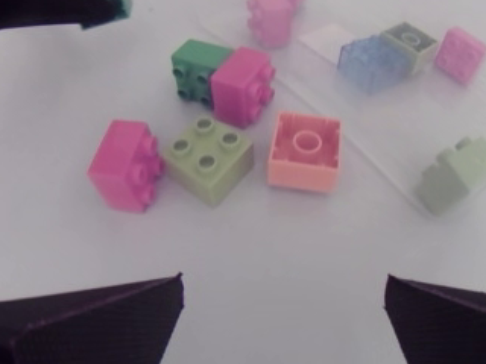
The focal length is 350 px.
- If the blue brick at x=374, y=62 were pulled directly toward the pale green brick at x=208, y=158, would it move to the right or left in the image?
= left
- Of the two sideways gaps around the pink brick at x=128, y=163, is the gap to the left border the larger one?
= no
- Which image direction, right or left, takes a centred tool toward the blue brick at x=374, y=62?
= right
- If this image were projected onto a thin screen and watched from in front of the screen, would the pale green brick at x=208, y=158 appear to the left or right of the single-stud square brick at x=304, y=153?
= left
- If the camera's far clipping plane were pulled steadily inward, which of the pink brick at x=128, y=163 or the blue brick at x=374, y=62 would get clipped first?
= the blue brick
- Would the horizontal pixel coordinate of the centre be smaller than that of the pink brick at x=128, y=163?
= no
